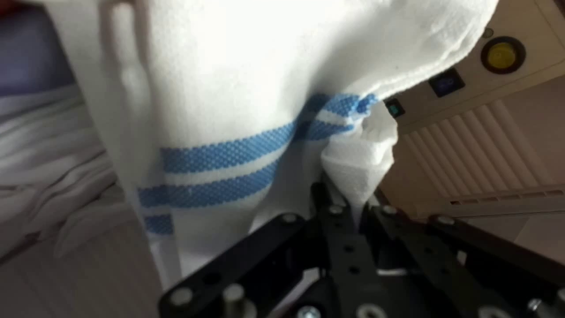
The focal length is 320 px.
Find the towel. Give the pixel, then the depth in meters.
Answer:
(247, 115), 0.114 meters

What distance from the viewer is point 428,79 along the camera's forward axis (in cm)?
23.1

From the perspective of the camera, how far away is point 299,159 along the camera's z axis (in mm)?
152

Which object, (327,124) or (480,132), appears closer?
(327,124)

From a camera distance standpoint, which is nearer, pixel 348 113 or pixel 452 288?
pixel 452 288

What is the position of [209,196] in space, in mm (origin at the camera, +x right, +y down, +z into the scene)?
(-28, 14, 124)

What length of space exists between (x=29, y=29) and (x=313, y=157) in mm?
110

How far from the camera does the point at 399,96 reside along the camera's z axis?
25.8 centimetres

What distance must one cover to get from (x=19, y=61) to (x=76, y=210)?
0.15 metres

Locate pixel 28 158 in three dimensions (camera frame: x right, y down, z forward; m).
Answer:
(-0.101, -0.001, 0.129)

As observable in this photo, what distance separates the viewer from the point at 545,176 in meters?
0.25

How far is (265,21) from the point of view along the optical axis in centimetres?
10.2

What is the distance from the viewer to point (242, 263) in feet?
0.31

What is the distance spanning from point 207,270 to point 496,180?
280mm

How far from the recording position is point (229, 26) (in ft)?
0.31

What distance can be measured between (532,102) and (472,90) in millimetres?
52

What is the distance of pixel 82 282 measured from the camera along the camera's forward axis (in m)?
0.28

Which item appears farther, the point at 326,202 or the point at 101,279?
the point at 101,279
